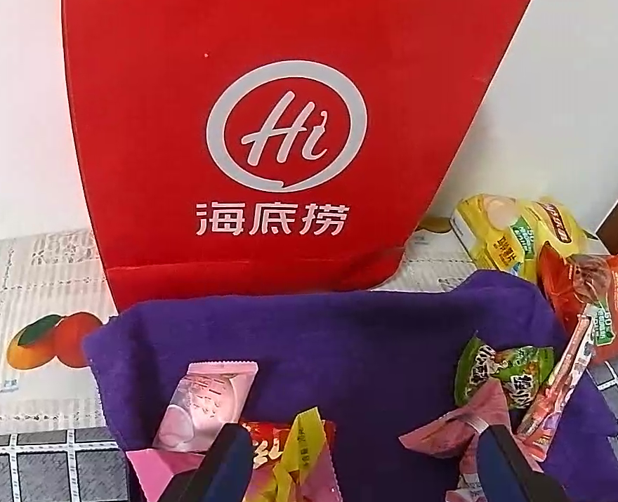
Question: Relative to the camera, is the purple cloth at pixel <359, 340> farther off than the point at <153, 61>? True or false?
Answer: true

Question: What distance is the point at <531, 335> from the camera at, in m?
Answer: approximately 0.320 m

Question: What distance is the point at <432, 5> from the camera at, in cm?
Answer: approximately 17.9 cm

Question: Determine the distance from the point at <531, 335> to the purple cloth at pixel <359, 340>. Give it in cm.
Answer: approximately 15.0 cm

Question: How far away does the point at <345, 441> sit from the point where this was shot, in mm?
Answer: approximately 256 mm

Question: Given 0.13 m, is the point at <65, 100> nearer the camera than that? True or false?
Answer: false

